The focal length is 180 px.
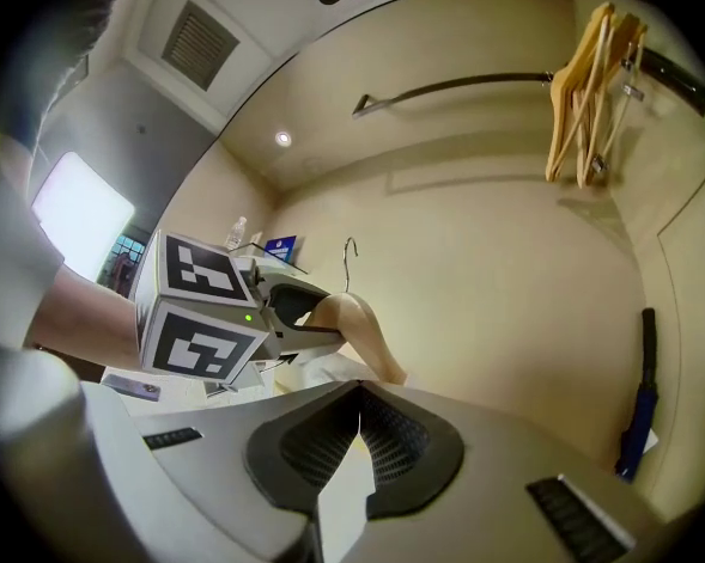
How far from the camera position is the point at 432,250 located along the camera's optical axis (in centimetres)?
48.1

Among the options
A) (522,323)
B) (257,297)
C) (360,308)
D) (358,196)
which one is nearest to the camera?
(257,297)

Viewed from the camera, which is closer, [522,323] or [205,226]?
[522,323]

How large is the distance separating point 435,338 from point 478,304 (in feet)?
0.434

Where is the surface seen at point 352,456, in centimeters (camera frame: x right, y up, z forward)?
(-0.6, -47.0, 37.1)

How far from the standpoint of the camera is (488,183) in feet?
1.478

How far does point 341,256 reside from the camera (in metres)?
0.655

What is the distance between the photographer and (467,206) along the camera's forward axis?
18.42 inches

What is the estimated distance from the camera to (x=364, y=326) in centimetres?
17.8

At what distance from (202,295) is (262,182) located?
132.1 centimetres

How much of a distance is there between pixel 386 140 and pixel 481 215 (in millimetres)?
594

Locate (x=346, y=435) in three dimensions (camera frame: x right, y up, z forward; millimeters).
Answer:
(-5, -92, 88)

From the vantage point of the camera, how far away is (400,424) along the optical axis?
0.065 metres

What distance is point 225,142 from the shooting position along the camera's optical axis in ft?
2.689

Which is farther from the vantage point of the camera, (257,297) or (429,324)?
(429,324)

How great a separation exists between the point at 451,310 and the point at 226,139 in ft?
4.577

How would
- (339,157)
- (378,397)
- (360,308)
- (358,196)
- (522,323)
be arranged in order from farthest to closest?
(339,157) → (358,196) → (522,323) → (360,308) → (378,397)

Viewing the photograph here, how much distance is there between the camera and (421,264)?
483 millimetres

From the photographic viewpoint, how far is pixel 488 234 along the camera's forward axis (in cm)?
40.8

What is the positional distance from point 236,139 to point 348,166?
0.688 metres

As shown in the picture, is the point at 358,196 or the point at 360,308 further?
the point at 358,196

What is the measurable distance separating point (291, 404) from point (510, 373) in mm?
438

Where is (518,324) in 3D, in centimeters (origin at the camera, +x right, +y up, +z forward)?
(36.6, -9.3, 30.5)
